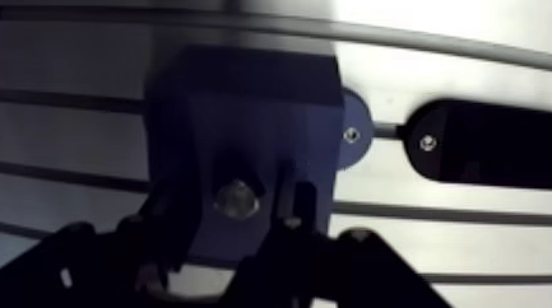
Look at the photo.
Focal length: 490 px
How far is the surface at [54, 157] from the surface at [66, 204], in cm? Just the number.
3.3
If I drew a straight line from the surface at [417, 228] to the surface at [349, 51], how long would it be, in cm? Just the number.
11.5
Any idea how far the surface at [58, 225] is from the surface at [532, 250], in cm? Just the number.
31.1
